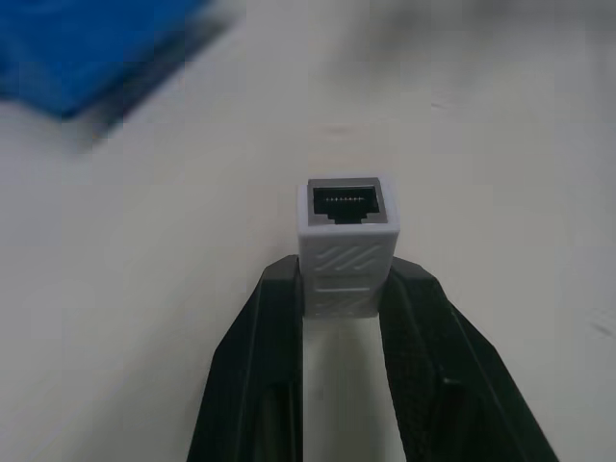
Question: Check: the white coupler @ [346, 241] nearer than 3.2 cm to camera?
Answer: No

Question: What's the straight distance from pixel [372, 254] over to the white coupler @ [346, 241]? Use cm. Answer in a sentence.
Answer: The vector from pixel [372, 254] to the white coupler @ [346, 241] has a length of 0.7 cm.

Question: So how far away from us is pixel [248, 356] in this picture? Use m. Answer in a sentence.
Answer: From the viewpoint of this photo, pixel [248, 356] is 0.064 m away.

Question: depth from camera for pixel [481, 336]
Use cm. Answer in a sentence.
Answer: Pixel [481, 336] lies at roughly 6.6 cm from the camera.

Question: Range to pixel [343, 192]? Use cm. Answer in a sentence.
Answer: In camera coordinates, pixel [343, 192] has a depth of 8.2 cm.

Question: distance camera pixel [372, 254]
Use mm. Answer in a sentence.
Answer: From where the picture was taken, pixel [372, 254] is about 81 mm away.

